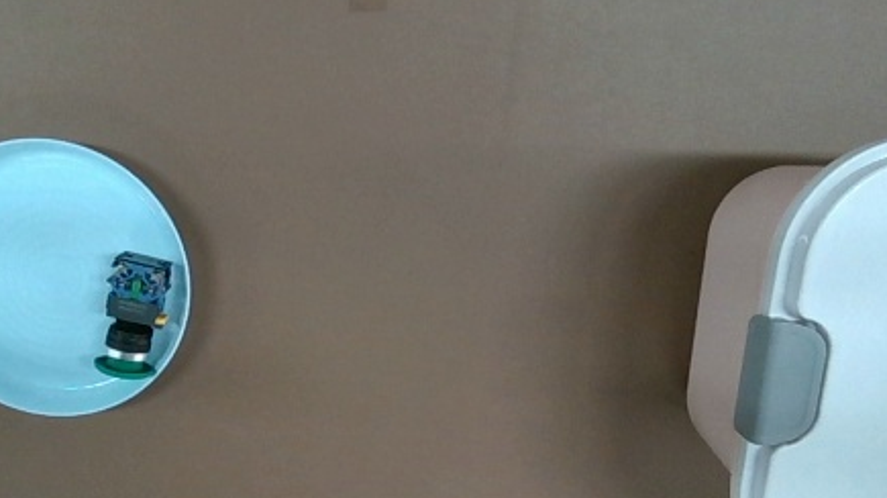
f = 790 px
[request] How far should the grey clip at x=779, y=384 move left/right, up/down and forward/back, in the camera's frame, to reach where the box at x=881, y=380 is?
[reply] Right: 2.0 inches, up: 0.1 inches and forward: 0.1 inches
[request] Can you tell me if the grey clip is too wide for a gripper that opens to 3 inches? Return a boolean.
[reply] False
